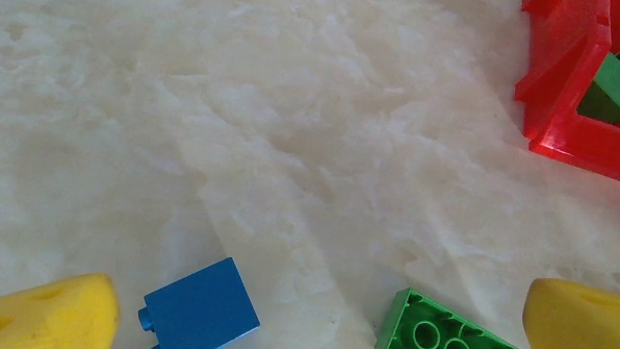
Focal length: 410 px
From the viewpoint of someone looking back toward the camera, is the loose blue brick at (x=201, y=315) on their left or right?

right

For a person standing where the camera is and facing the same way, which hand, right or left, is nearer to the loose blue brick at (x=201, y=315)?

left

